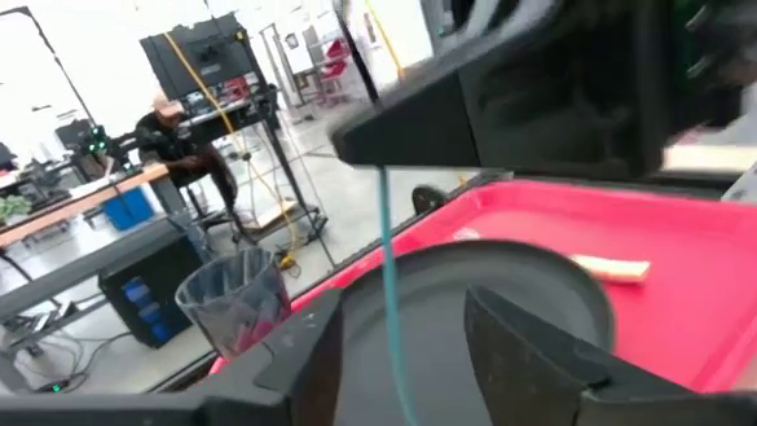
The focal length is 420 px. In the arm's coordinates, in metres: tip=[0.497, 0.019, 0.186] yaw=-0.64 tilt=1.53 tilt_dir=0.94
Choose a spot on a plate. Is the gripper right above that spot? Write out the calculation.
Plate: at (533, 285)
Spot straight below the gripper: below the image
Error right in the image ≈ 0.098 m
Error up in the image ≈ 0.228 m
Image right, in the arm's axes = (cos(yaw), sin(yaw)) = (cos(-0.64), sin(-0.64)) = (0.802, -0.597)
Image up, in the arm's axes = (-sin(yaw), cos(yaw)) = (0.597, 0.802)
Move = error right * image right + error up * image up = 0.098 * (0.802, -0.597) + 0.228 * (0.597, 0.802) = (0.215, 0.124) m
New position = tip + move = (0.497, 0.019) + (0.215, 0.124) = (0.712, 0.143) m
Distance to move = sqrt(0.215^2 + 0.124^2) = 0.248 m
Lined up (within 0.02 m)? 0.248 >= 0.02, so no
